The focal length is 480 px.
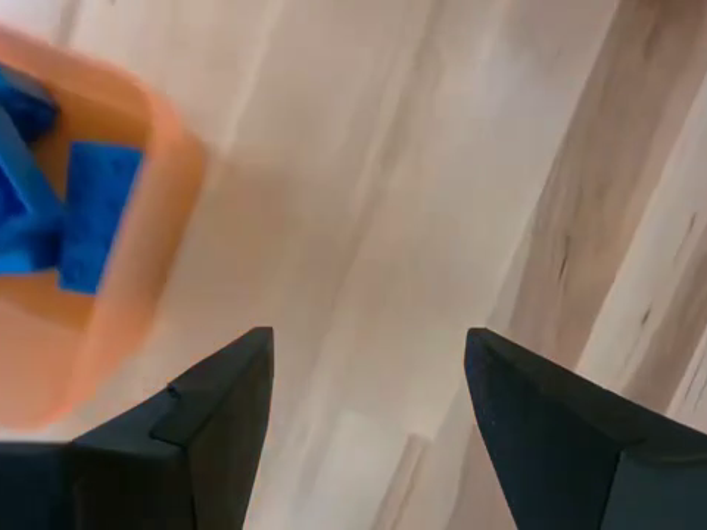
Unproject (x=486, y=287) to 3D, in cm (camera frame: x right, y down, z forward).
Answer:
(5.9, 1.0, 21.4)

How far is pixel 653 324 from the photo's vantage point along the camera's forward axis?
21.2cm

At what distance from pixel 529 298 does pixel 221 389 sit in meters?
0.17

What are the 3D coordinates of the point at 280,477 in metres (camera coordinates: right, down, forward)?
(-0.035, 0.102, 0.225)

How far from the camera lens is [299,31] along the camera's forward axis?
0.682ft

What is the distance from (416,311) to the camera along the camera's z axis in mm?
216

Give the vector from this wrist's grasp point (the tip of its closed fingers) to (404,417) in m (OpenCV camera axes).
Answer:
(0.017, 0.050, 0.111)

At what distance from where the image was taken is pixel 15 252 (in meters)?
0.19

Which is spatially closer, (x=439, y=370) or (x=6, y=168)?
(x=6, y=168)

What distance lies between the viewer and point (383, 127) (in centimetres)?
21.0

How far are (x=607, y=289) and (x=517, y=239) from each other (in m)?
0.04

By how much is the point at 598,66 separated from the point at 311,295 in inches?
6.17

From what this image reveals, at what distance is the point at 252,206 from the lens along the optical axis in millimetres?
215

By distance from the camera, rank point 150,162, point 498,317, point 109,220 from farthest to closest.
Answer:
point 498,317 > point 109,220 > point 150,162

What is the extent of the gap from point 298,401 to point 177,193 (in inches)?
4.25

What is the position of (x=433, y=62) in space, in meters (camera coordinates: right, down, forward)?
(0.034, -0.087, 0.207)

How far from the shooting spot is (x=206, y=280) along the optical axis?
0.716 ft

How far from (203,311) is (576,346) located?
6.66 inches

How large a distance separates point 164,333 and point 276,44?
0.463ft

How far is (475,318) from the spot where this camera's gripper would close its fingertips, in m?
0.12

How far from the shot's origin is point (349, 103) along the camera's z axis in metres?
0.21

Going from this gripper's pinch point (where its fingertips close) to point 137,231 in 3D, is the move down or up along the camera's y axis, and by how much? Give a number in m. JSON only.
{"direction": "up", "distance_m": 0.031}

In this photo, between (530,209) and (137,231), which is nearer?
(137,231)

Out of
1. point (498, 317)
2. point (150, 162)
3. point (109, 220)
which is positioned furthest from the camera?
point (498, 317)

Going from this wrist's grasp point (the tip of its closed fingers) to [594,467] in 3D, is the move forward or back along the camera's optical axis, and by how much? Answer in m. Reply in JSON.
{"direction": "back", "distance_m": 0.043}

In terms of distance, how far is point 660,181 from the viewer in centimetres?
20.7

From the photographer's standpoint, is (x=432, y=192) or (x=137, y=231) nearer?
(x=137, y=231)
